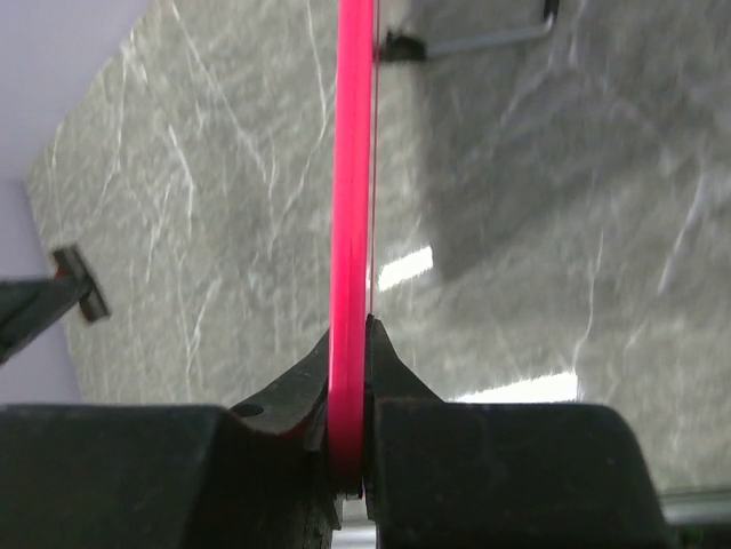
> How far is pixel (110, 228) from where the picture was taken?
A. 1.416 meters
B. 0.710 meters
B
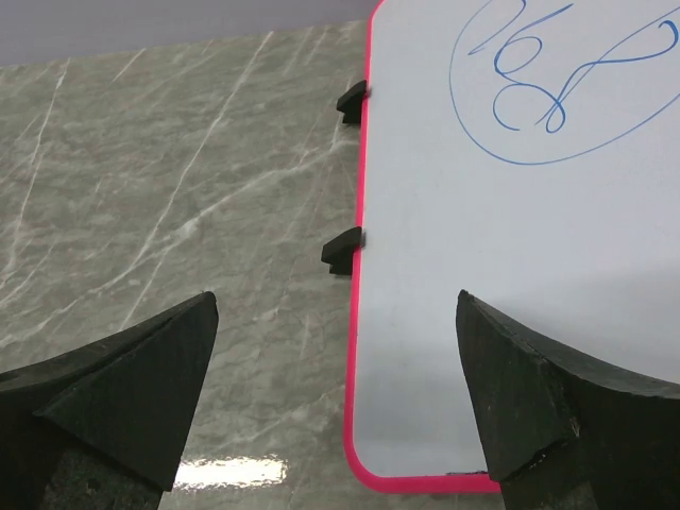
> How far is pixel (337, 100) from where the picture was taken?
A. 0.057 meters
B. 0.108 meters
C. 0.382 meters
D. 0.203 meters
C
